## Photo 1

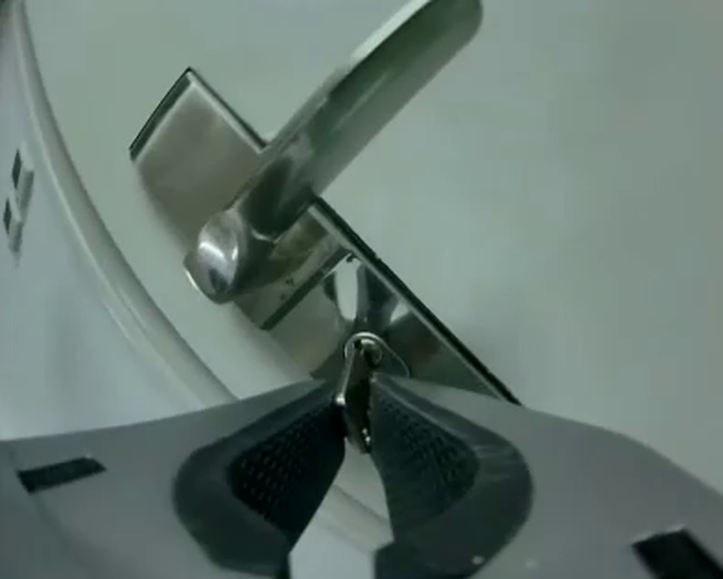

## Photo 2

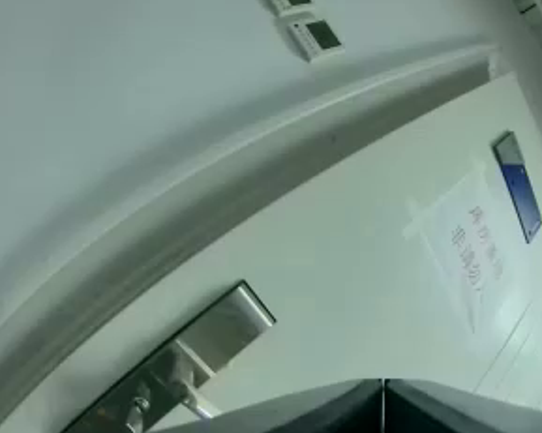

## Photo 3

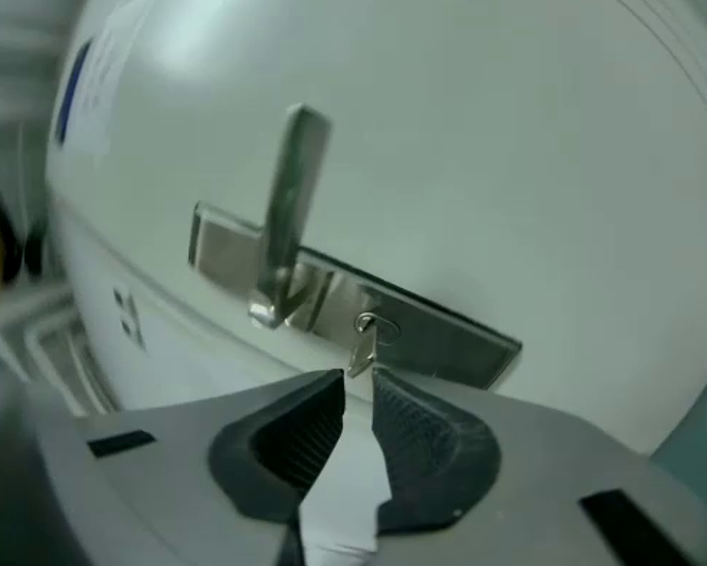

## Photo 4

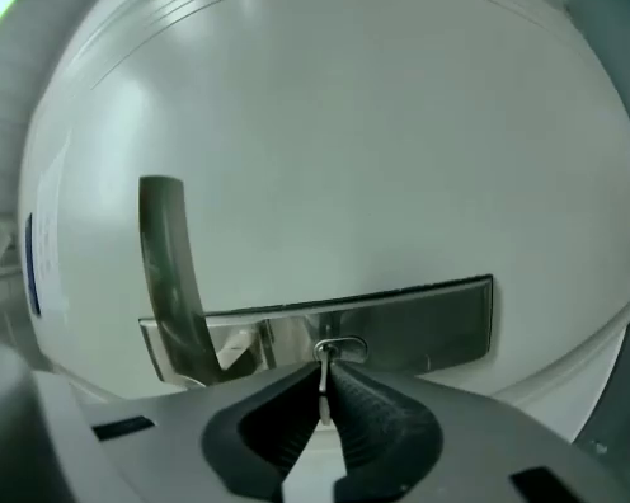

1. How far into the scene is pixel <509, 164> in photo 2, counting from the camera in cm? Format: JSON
{"value_cm": 50.1}
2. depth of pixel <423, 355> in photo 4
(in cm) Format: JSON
{"value_cm": 12.8}
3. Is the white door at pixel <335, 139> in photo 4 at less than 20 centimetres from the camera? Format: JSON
{"value": true}
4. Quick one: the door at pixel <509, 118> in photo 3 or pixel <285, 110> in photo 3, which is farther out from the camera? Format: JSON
{"value": "pixel <285, 110> in photo 3"}
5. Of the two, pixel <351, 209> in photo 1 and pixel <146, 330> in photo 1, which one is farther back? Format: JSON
{"value": "pixel <146, 330> in photo 1"}
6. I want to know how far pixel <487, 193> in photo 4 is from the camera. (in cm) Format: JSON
{"value_cm": 12.1}
